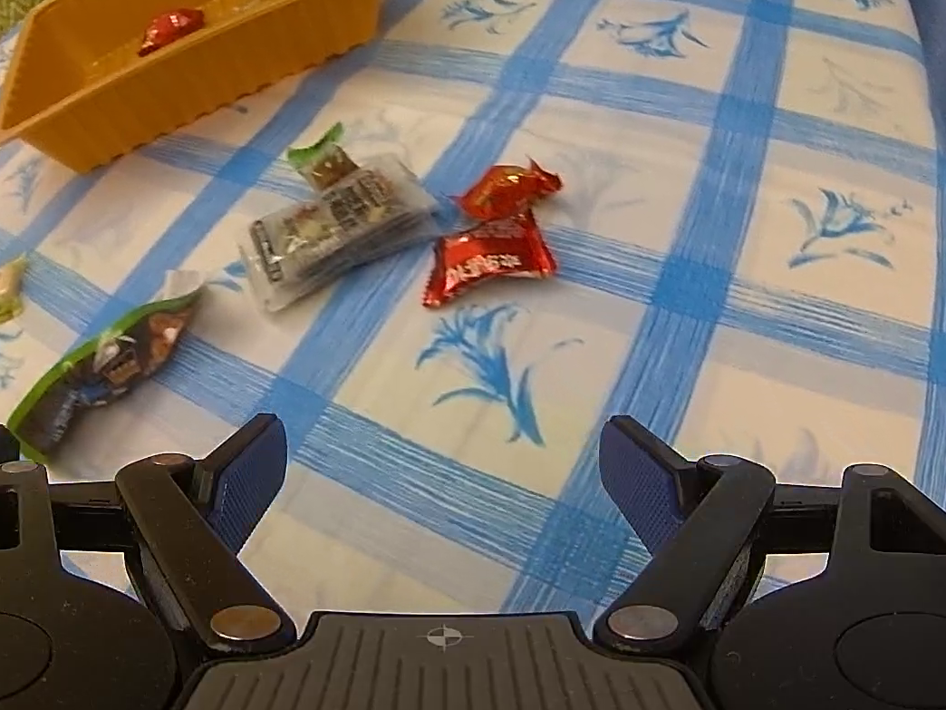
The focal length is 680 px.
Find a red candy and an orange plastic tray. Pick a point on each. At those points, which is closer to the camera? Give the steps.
Red candy: at (502, 245), depth ≈ 27.1 cm
Orange plastic tray: at (80, 93), depth ≈ 33.1 cm
Depths: 27.1 < 33.1
Closer: red candy
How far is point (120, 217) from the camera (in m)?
0.355
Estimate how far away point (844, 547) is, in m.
0.064
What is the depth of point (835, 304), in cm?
23.4
